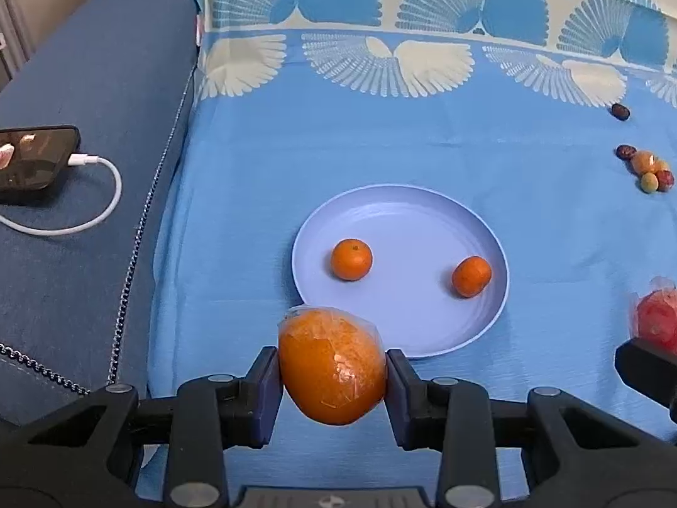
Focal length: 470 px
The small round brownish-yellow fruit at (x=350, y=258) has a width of 1.5 inches.
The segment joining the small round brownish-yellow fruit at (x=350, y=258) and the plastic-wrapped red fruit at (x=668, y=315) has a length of 12.2 inches.
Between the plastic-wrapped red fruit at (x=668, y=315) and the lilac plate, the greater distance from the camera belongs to the lilac plate.
